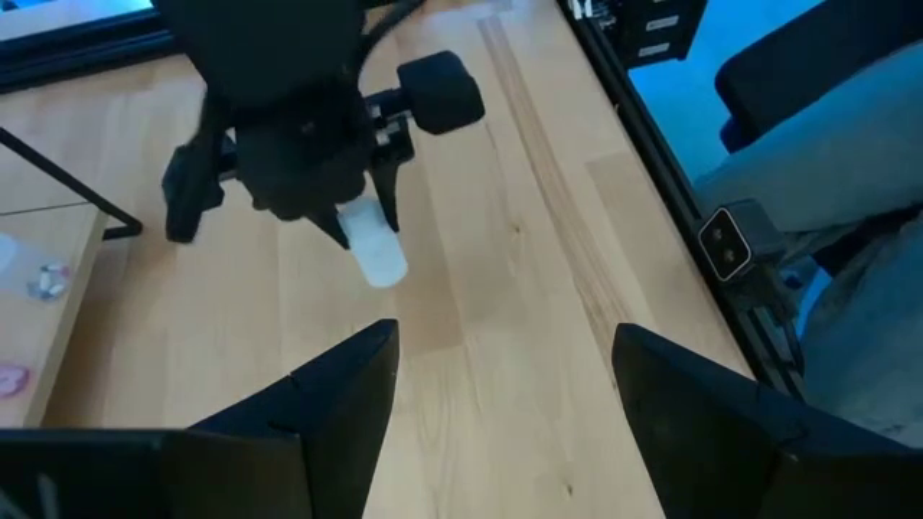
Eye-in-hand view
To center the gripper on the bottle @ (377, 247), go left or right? From what I can see, left.
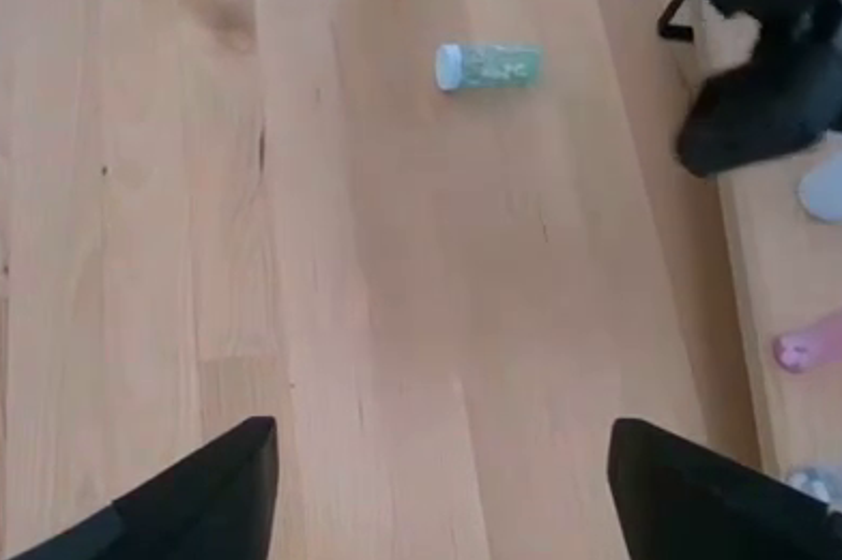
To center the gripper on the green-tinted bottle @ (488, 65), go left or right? From what I can see, right.
